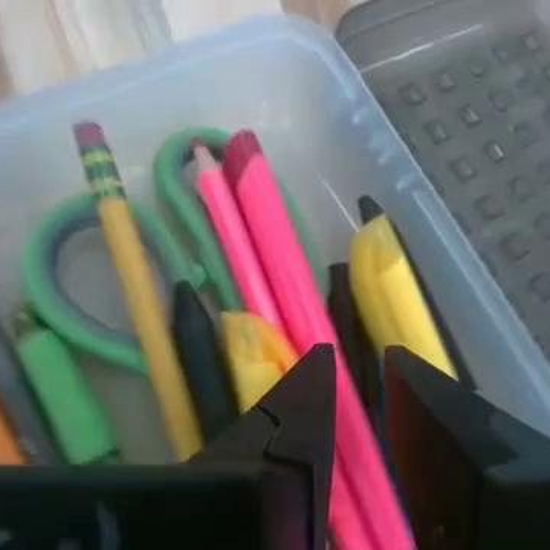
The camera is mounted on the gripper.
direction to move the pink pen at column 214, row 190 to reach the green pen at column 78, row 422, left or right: left
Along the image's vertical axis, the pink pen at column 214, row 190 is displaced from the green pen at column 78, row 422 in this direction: up.
